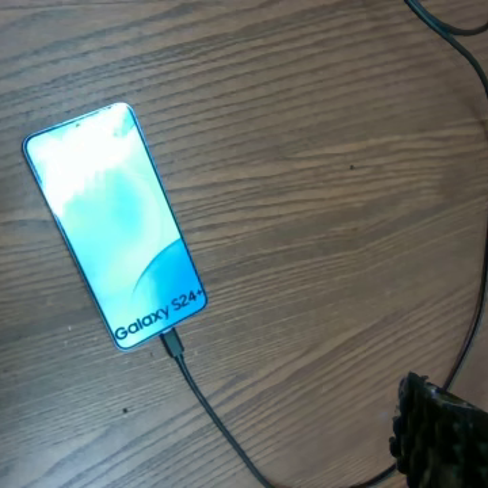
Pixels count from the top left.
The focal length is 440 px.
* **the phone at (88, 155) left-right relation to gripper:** left
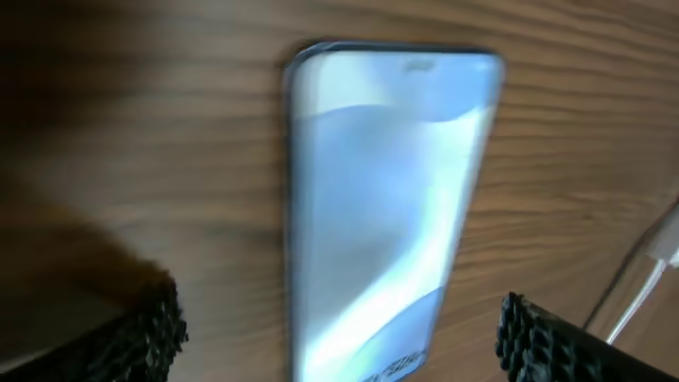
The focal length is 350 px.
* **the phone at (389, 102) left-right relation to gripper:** right
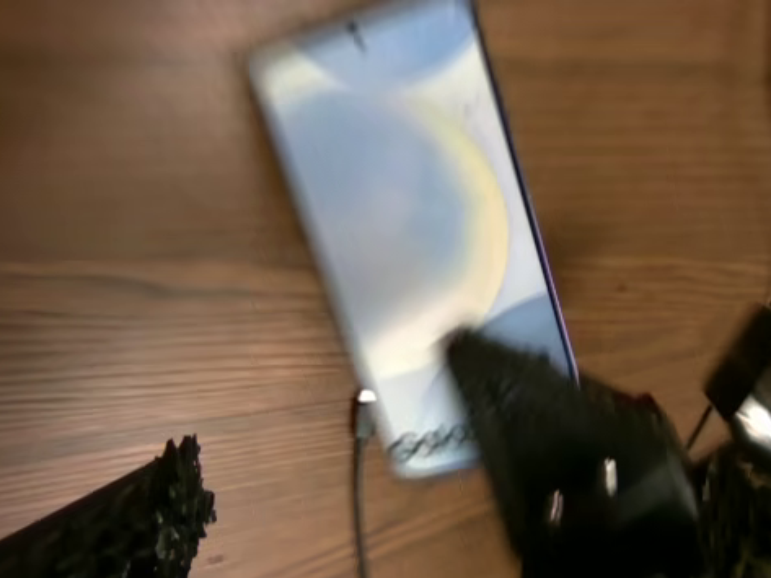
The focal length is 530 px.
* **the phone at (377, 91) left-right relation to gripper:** left
